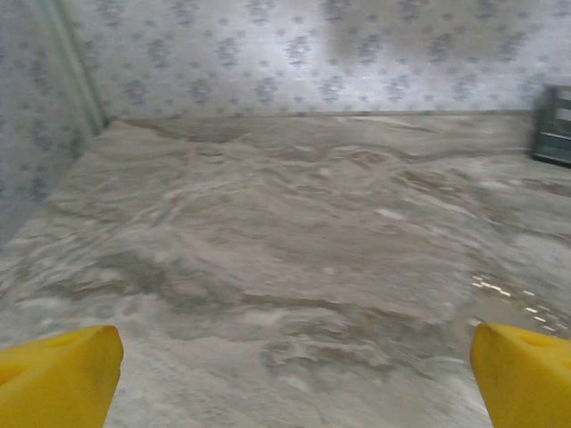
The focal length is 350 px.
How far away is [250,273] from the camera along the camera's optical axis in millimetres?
352

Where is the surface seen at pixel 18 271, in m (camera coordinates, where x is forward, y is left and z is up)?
(0.361, 0.284, -0.059)

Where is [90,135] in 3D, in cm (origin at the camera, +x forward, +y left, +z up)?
(62.6, 35.9, 14.2)

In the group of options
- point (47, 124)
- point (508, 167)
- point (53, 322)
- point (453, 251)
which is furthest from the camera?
point (47, 124)

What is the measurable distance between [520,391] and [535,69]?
2.248 feet

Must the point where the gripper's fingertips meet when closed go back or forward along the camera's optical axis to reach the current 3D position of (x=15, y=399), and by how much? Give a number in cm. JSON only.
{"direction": "back", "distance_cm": 3.2}

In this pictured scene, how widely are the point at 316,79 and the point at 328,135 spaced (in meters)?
0.113

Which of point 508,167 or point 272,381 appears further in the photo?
point 508,167

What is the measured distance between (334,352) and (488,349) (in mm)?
217

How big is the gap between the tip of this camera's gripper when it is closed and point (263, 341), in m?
0.217

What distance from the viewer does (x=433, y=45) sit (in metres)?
0.561

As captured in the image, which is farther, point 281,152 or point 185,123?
point 185,123

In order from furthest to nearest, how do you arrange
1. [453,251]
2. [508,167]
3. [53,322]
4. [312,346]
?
[508,167] > [453,251] > [53,322] > [312,346]

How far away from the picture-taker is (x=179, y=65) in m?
0.585

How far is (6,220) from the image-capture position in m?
0.458

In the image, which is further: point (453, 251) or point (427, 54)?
point (427, 54)

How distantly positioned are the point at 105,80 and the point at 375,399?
63.5cm

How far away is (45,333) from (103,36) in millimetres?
475

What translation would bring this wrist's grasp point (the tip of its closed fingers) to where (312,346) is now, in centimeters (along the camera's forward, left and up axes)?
(19.9, -1.8, -7.5)

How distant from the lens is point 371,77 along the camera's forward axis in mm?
593

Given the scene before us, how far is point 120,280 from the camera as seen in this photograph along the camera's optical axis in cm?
34.9

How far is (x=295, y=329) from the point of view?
0.304m

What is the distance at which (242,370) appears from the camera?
0.278m

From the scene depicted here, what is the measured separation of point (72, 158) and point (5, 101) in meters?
0.141

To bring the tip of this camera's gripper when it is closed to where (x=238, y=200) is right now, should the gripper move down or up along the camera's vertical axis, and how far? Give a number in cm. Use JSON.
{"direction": "up", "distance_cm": 5.3}

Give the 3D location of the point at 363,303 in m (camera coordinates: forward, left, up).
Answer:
(0.322, -0.068, -0.082)

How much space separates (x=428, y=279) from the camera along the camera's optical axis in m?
0.340
